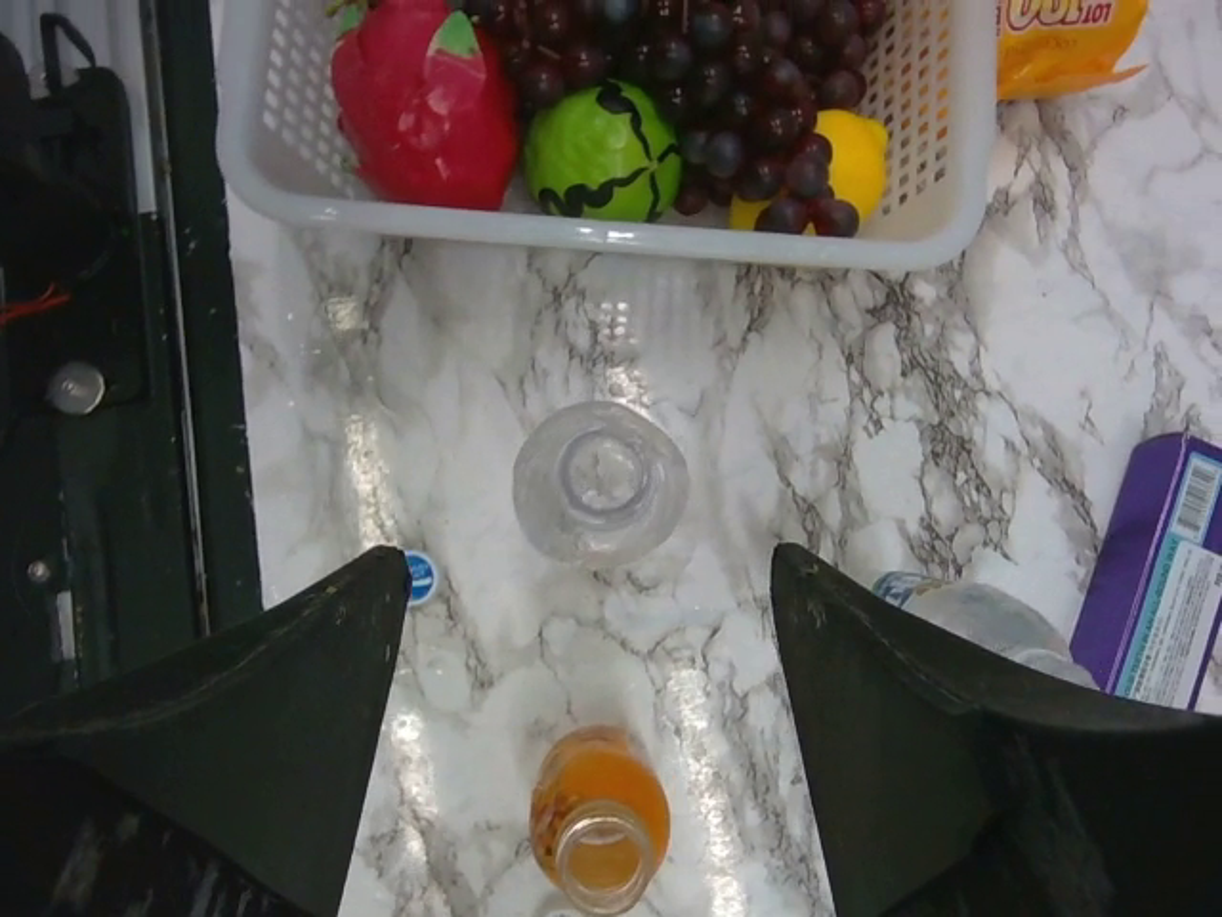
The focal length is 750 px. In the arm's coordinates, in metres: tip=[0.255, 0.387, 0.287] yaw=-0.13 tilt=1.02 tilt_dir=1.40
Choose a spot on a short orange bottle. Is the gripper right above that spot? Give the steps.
Short orange bottle: at (600, 812)
Going straight down, the gripper lands at: (573, 571)
Gap right in the picture ≈ 0.010 m
Gap up in the picture ≈ -0.099 m
Picture right, in the arm's axes = (cos(yaw), sin(yaw)) = (cos(-0.13), sin(-0.13)) = (0.992, -0.130)
Picture up, in the arm's axes = (-sin(yaw), cos(yaw)) = (0.130, 0.992)
Move = gap right × picture right + gap up × picture up = 0.010 × (0.992, -0.130) + (-0.099) × (0.130, 0.992) = (-0.003, -0.100) m
New position = tip + move = (0.255, 0.387) + (-0.003, -0.100) = (0.252, 0.287) m
Distance to move = √((-0.003)² + (-0.100)²) = 0.100 m
Lined up (within 0.02 m)? 0.100 ≥ 0.02, so no
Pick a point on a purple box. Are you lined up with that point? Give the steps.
Purple box: at (1148, 625)
Going straight down, the gripper lands at: (573, 571)
Gap right in the picture ≈ 0.300 m
Gap up in the picture ≈ -0.032 m
Picture right, in the arm's axes = (cos(yaw), sin(yaw)) = (cos(-0.13), sin(-0.13)) = (0.992, -0.130)
Picture up, in the arm's axes = (-sin(yaw), cos(yaw)) = (0.130, 0.992)
Move = gap right × picture right + gap up × picture up = 0.300 × (0.992, -0.130) + (-0.032) × (0.130, 0.992) = (0.293, -0.071) m
New position = tip + move = (0.255, 0.387) + (0.293, -0.071) = (0.548, 0.316) m
Distance to move = √(0.293² + (-0.071)²) = 0.301 m
Lined up (within 0.02 m)? 0.301 ≥ 0.02, so no
